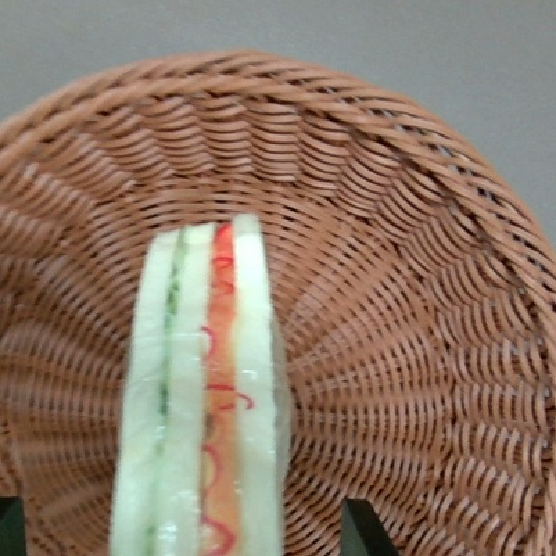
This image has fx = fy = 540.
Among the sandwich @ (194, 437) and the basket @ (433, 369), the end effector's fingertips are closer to the sandwich.
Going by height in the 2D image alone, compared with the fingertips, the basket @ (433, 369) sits higher.
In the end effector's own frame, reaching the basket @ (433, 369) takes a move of 10.7 cm right, 2.2 cm up and 8.6 cm forward.
